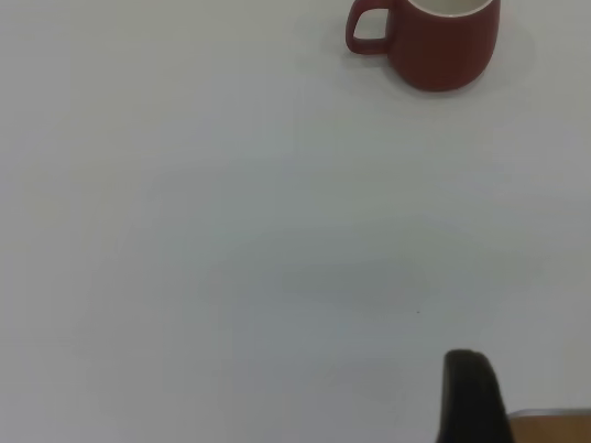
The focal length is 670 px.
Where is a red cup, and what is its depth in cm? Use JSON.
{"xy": [438, 42], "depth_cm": 50.5}
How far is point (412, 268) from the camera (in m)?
0.49
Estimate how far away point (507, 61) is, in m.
0.58
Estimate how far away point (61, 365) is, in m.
0.46
